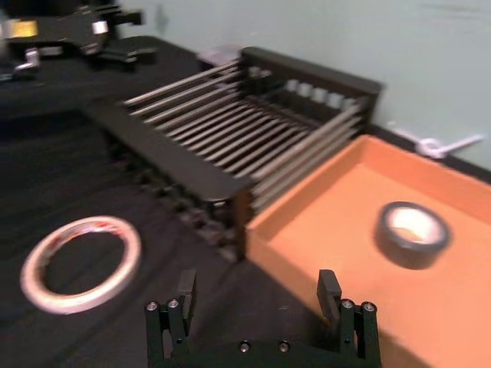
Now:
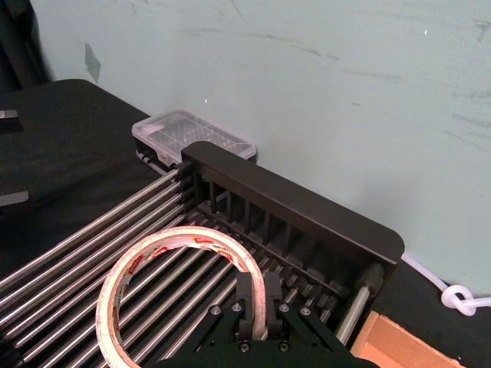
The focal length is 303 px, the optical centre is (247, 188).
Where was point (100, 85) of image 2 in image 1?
[165, 37]
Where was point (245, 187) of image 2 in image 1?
[281, 65]
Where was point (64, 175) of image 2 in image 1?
[149, 87]
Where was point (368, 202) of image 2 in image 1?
hidden
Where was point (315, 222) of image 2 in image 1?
[326, 77]
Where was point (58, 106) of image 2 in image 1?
hidden
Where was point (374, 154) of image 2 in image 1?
[372, 47]
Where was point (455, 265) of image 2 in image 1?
[429, 126]
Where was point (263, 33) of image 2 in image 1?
out of view
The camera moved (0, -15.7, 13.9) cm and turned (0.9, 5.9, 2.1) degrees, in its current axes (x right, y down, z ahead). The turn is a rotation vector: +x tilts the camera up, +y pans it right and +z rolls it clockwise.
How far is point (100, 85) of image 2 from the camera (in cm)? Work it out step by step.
Same point in image 1: (165, 37)
Lens distortion: small
Without the rotation = (165, 37) rotated by (-0.9, -5.9, -2.1) degrees = (126, 42)
Parallax in y = 42 - 85 = -43 px
Pixels from centre = 42 - 188 = -146 px
Depth = (focal length × move down - pixels from centre × move ahead) / parallax = (303 × (-15.7) - (-146) × 13.9) / (-43) = (-4757.1 - (-2029.4)) / (-43) = -2727.7 / (-43) = 63.4 cm
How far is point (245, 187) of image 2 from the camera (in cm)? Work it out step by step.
Same point in image 1: (281, 65)
Lens distortion: small
Without the rotation = (281, 65) rotated by (-0.9, -5.9, -2.1) degrees = (245, 71)
Parallax in y = 71 - 187 = -116 px
Pixels from centre = 71 - 188 = -117 px
Depth = (focal length × move down - pixels from centre × move ahead) / parallax = (303 × (-15.7) - (-117) × 13.9) / (-116) = (-4757.1 - (-1626.3)) / (-116) = -3130.8 / (-116) = 27.0 cm
